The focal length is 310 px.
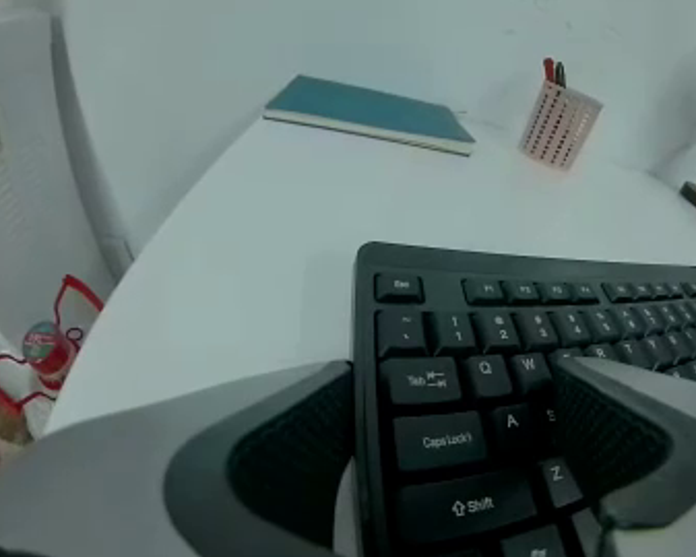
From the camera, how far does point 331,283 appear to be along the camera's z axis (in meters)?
0.162

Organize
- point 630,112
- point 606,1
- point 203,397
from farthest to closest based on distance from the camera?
point 630,112 > point 606,1 > point 203,397

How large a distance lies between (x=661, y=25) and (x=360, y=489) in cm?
64.4

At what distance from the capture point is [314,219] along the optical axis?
0.193 metres

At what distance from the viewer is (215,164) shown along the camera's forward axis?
8.72 inches

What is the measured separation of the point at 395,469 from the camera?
0.331 feet

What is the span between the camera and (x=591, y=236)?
0.699 feet

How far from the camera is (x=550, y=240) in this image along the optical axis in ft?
0.665

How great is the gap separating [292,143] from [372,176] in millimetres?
78

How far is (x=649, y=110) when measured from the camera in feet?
1.013

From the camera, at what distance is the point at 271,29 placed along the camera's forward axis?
0.338 m

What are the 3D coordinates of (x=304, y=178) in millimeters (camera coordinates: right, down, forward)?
(-33, -69, 222)

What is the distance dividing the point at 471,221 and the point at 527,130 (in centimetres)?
21.5

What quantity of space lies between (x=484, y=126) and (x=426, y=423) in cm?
40.7

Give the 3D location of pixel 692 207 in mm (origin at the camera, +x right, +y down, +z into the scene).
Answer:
(591, -95, 315)

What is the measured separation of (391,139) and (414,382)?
0.802ft

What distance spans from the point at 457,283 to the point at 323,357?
0.207 ft

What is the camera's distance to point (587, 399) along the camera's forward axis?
0.078 metres

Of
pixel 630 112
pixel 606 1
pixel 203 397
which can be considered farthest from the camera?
pixel 630 112

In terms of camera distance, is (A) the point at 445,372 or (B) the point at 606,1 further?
(B) the point at 606,1

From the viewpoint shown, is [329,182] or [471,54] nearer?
[329,182]

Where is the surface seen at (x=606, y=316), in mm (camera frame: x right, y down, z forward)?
(112, 23, 110)

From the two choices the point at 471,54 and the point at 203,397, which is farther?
the point at 471,54
